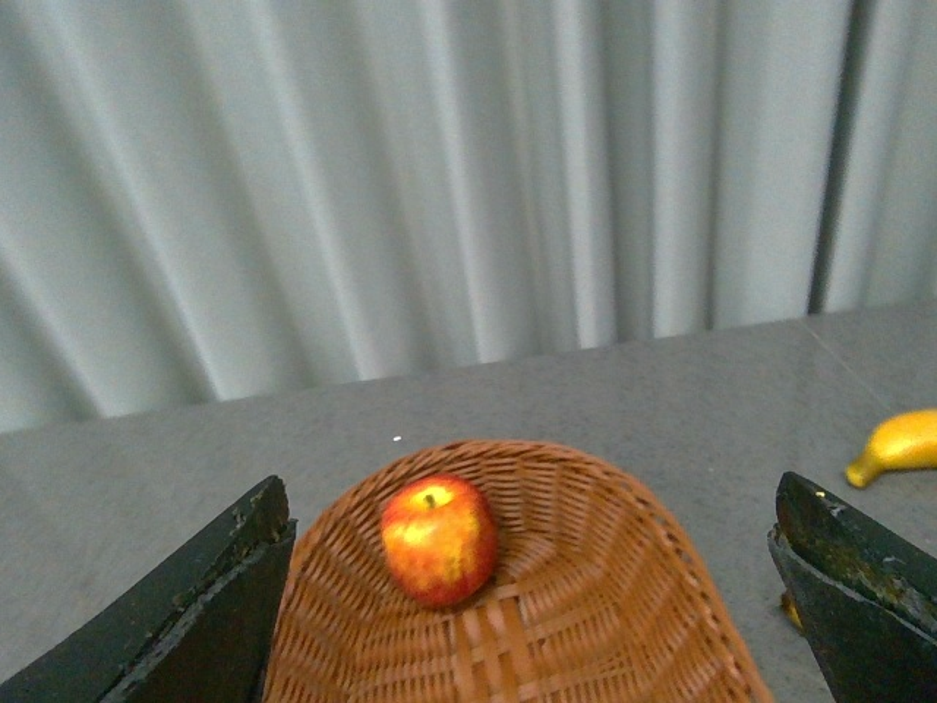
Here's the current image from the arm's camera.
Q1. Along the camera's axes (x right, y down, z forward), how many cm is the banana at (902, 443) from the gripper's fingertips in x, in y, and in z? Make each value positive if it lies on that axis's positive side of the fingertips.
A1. (29.6, 4.0, 30.7)

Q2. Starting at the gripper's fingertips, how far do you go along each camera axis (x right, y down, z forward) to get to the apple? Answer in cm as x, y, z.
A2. (-2.8, 7.3, 23.0)

